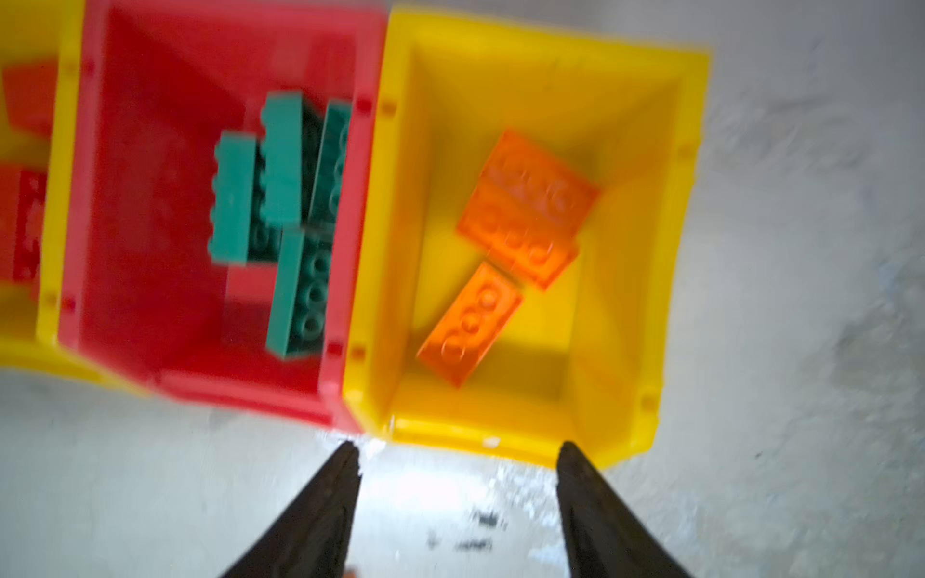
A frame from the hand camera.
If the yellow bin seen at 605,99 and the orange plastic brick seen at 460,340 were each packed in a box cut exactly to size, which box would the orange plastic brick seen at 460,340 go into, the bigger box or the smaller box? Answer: The smaller box.
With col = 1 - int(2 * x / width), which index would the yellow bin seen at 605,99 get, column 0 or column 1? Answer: Column 0.
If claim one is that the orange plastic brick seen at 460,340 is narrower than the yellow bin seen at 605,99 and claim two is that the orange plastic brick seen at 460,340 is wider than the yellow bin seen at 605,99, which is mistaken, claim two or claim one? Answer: Claim two.
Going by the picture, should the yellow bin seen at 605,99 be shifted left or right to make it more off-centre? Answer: Right.
